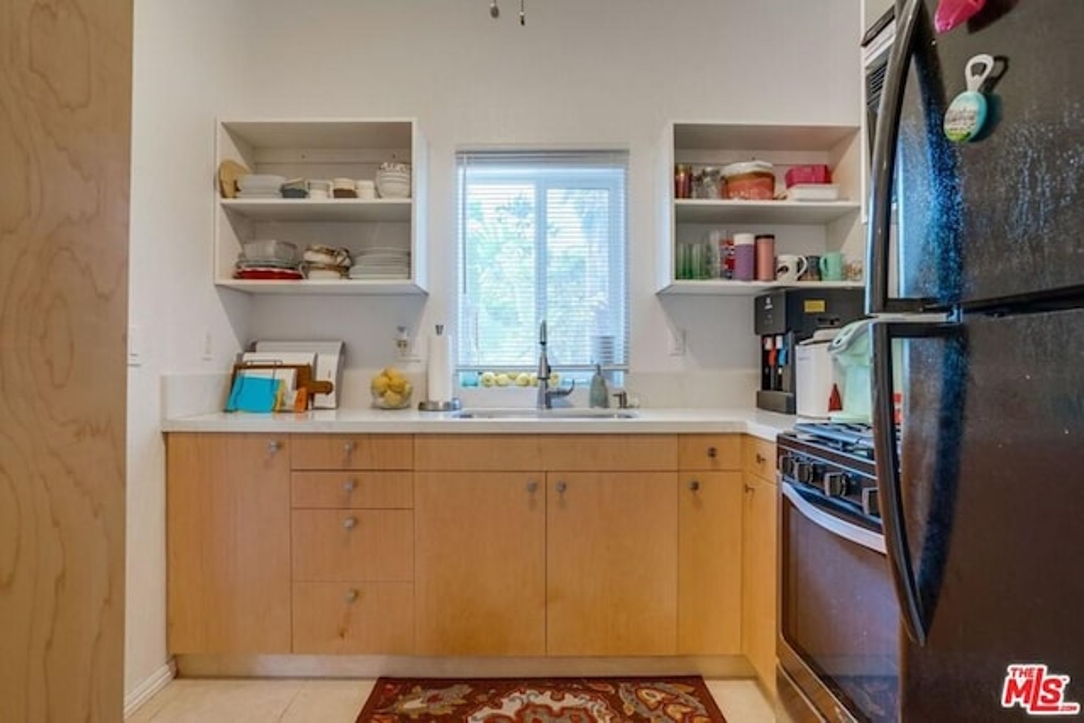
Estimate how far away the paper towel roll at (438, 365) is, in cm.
249.2
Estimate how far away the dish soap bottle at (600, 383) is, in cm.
253.1
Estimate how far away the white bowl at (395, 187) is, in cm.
237.9
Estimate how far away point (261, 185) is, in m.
2.359
